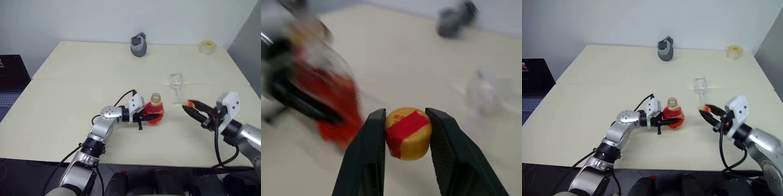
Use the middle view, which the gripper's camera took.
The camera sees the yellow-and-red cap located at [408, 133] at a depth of 0.079 m.
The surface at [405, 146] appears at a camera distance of 0.078 m.
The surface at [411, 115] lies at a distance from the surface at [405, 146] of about 0.018 m.
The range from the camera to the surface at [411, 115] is 0.088 m.
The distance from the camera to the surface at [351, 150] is 0.065 m.
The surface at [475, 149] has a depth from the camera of 0.065 m.
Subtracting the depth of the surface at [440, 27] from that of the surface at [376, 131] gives -0.442 m.
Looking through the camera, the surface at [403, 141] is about 0.077 m away.
